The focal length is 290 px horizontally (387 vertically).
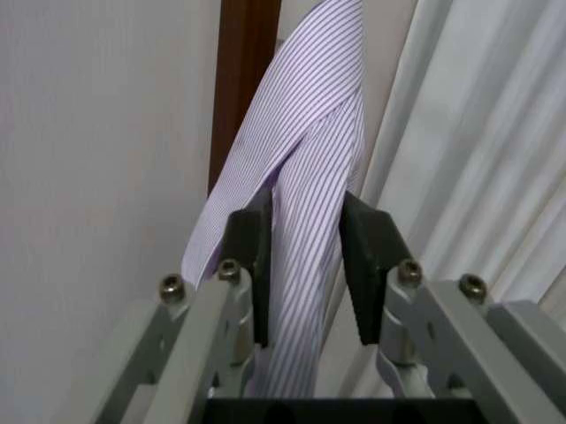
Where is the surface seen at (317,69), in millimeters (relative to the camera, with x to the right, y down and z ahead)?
(17, -50, 134)

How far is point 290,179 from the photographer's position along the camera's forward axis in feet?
0.435

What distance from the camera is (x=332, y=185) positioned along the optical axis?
0.418 feet

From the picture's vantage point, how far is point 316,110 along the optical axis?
13.2 centimetres

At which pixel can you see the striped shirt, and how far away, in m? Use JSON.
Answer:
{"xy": [309, 107], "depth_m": 0.132}

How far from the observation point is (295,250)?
0.123 m

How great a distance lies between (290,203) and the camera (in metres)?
0.130

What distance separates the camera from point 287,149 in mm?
134

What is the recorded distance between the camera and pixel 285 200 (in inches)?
5.19

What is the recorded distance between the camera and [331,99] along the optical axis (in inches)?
5.20

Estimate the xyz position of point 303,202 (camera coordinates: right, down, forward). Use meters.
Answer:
(0.010, -0.003, 0.127)
